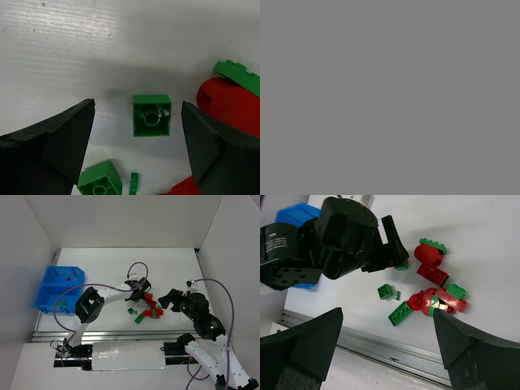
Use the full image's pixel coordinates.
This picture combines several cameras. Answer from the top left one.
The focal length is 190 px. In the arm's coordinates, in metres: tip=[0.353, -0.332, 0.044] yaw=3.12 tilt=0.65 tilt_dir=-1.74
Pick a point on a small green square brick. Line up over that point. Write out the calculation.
Small green square brick: pixel (152, 115)
Spot straight below the gripper: (136, 102)
Gap right in the image ≈ 0.014 m
Gap up in the image ≈ -0.013 m
Image right, in the arm's axes = (cos(yaw), sin(yaw)) = (cos(3.12), sin(3.12)) = (-1.000, 0.022)
Image up, in the arm's axes = (-sin(yaw), cos(yaw)) = (-0.022, -1.000)
Move = gap right · image right + gap up · image up = 0.014 · (-1.000, 0.022) + (-0.013) · (-0.022, -1.000) = (-0.014, 0.013) m
Target = tip + move = (0.353, -0.332) + (-0.014, 0.013) = (0.339, -0.319) m
Distance to move = √((-0.014)² + 0.013²) = 0.019 m
Already lined up (within 0.02 m)? 0.019 < 0.02, so yes
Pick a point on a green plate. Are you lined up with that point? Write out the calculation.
Green plate: pixel (253, 86)
Spot straight below the gripper: (136, 102)
Gap right in the image ≈ 0.090 m
Gap up in the image ≈ 0.016 m
Image right, in the arm's axes = (cos(yaw), sin(yaw)) = (cos(3.12), sin(3.12)) = (-1.000, 0.022)
Image up, in the arm's axes = (-sin(yaw), cos(yaw)) = (-0.022, -1.000)
Move = gap right · image right + gap up · image up = 0.090 · (-1.000, 0.022) + 0.016 · (-0.022, -1.000) = (-0.090, -0.014) m
Target = tip + move = (0.353, -0.332) + (-0.090, -0.014) = (0.263, -0.346) m
Distance to move = √((-0.090)² + (-0.014)²) = 0.091 m
Lined up (within 0.02 m)? 0.091 ≥ 0.02, so no
